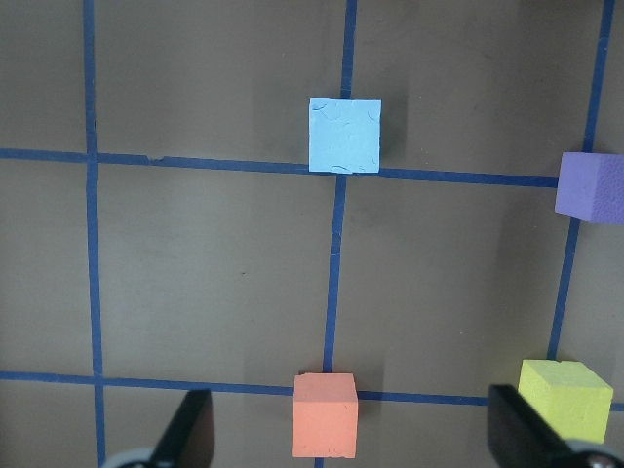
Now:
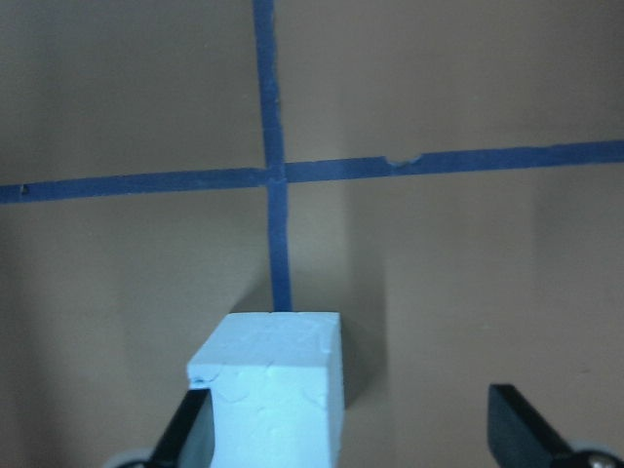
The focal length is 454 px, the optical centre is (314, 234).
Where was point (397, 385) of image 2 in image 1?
[150, 275]
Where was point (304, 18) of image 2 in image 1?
[110, 83]
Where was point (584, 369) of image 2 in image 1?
[241, 271]
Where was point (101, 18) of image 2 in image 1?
[6, 67]
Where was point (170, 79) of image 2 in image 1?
[40, 103]
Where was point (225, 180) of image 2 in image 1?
[65, 158]
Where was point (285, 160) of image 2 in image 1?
[96, 150]
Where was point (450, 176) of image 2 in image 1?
[178, 169]
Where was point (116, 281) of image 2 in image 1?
[0, 206]
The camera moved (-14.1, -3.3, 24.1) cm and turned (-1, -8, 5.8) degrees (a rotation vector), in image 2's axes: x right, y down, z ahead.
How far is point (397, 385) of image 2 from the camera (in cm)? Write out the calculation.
In image 1: (150, 275)
Lens distortion: small
Without the rotation = (150, 275) rotated by (1, 8, -5.8) degrees = (223, 278)
Disparity in x = 223 - 397 = -174 px
Pixels from centre = 223 - 314 = -91 px
Depth = (focal length · move right - pixels from centre · move ahead) / disparity = (454 · (-14.1) - (-91) · 24.1) / (-174) = (-6401.4 - (-2193.1)) / (-174) = -4208.3 / (-174) = 24.2 cm
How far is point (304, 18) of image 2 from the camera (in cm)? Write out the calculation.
In image 1: (110, 83)
Lens distortion: small
Without the rotation = (110, 83) rotated by (1, 8, -5.8) degrees = (168, 100)
Disparity in x = 168 - 304 = -136 px
Pixels from centre = 168 - 314 = -146 px
Depth = (focal length · move right - pixels from centre · move ahead) / disparity = (454 · (-14.1) - (-146) · 24.1) / (-136) = (-6401.4 - (-3518.6)) / (-136) = -2882.8 / (-136) = 21.2 cm
